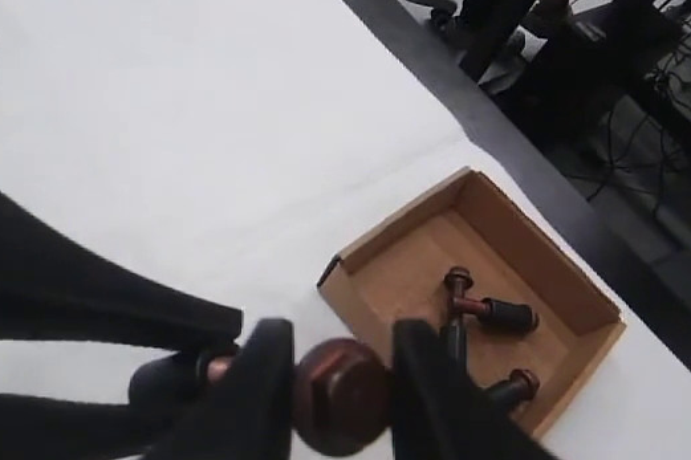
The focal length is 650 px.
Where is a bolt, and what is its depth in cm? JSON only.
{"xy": [340, 402], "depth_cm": 10.9}
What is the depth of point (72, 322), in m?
0.16
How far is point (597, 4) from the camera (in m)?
1.96
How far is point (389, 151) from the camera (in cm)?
52.9
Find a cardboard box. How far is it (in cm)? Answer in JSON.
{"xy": [385, 280], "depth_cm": 44.9}
